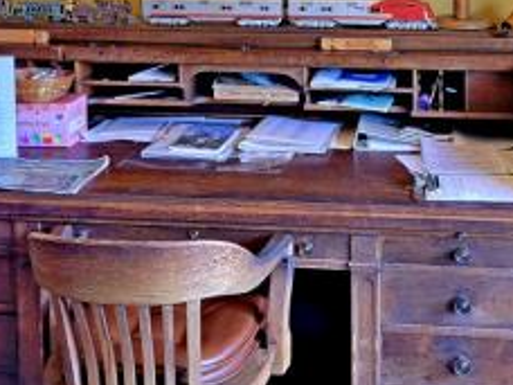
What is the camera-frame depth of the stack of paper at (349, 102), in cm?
289.1
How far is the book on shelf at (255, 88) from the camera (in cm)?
292.8
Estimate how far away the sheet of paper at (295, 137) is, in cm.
285.8
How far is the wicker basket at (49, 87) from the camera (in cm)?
287.8
